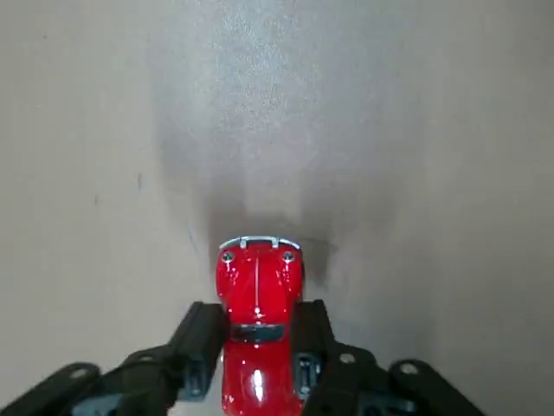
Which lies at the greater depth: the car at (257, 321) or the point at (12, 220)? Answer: point at (12, 220)
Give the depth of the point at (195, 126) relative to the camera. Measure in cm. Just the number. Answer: 18
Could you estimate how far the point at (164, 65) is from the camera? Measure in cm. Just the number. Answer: 18
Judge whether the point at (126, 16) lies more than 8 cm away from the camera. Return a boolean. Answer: true
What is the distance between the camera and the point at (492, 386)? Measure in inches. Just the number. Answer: 8
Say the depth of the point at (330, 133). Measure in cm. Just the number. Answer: 18
